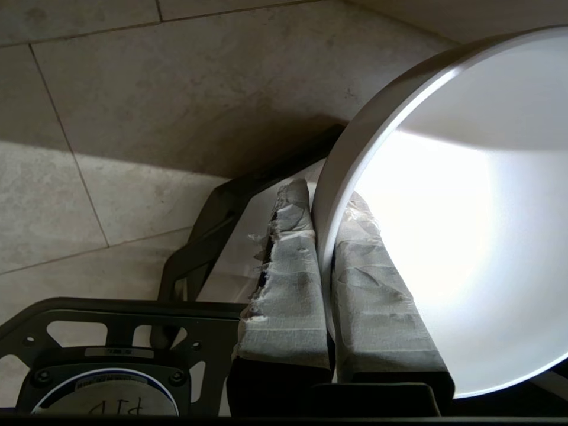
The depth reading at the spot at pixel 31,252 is 0.643 m.
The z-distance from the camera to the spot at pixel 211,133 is 0.647 m.
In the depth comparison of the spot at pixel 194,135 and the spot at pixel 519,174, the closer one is the spot at pixel 519,174.
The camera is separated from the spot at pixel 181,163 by 0.652 m.
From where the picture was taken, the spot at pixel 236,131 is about 0.656 m away.
